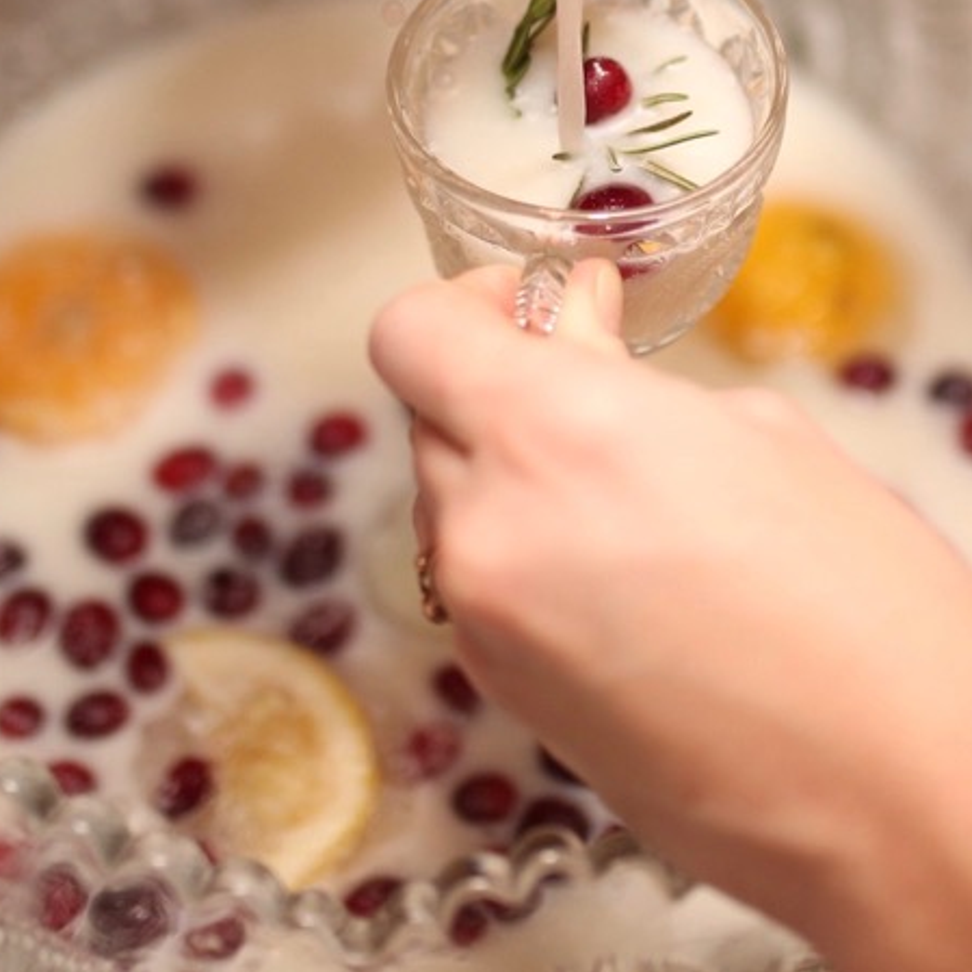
What's the camera depth reading for the lemon slice at (278,750)? Reply in plain English.
From where the picture was taken, the lemon slice at (278,750) is about 24.3 inches away.
